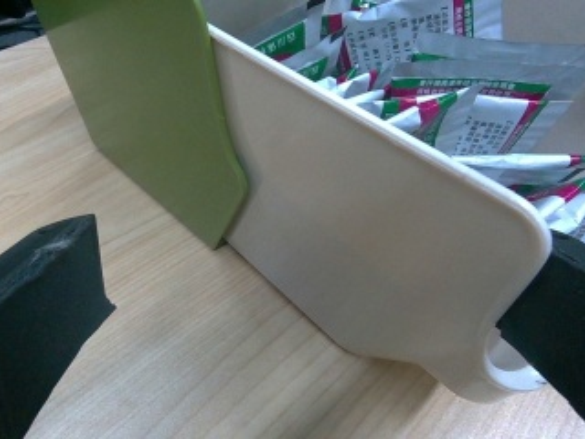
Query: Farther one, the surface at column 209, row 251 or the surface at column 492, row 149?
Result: the surface at column 209, row 251
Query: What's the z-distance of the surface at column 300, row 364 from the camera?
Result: 165 mm
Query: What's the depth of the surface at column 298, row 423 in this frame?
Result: 151 mm
